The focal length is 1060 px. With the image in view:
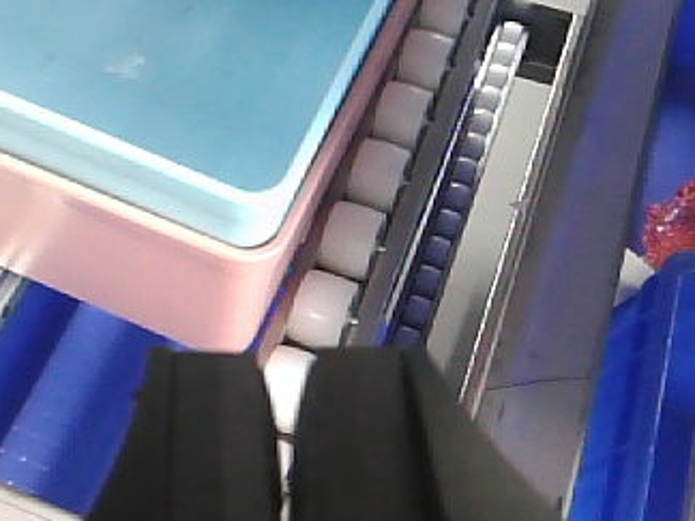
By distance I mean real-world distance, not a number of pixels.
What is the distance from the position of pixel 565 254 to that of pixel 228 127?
138 mm

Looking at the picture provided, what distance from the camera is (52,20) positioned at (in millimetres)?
429

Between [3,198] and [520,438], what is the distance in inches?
7.39

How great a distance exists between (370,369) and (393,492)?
1.9cm

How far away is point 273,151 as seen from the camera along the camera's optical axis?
416 millimetres

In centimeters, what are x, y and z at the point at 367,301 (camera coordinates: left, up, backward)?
(-0.8, -1.6, -42.6)

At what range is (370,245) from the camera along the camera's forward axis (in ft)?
1.41

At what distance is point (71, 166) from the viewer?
30.9 cm

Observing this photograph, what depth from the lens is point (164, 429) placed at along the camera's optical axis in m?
0.10

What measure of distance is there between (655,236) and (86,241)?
711 mm

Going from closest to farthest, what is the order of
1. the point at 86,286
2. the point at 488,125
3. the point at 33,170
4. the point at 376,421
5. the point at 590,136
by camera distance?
1. the point at 376,421
2. the point at 33,170
3. the point at 86,286
4. the point at 590,136
5. the point at 488,125

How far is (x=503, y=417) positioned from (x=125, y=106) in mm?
186

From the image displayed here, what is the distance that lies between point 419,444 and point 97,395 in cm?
84.0

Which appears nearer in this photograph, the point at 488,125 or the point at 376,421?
the point at 376,421

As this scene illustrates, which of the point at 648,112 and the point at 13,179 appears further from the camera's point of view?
the point at 648,112

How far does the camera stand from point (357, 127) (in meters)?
0.46

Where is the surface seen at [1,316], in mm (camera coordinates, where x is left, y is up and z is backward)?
(138, -22, -425)

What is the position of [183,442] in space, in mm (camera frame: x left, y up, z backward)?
(15, -16, -98)

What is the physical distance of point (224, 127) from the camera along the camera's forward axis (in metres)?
0.42

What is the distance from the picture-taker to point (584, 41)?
1.480 ft

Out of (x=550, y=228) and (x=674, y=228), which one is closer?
(x=550, y=228)

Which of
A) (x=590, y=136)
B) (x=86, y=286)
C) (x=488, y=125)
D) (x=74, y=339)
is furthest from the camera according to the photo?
(x=488, y=125)

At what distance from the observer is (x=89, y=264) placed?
1.198 feet
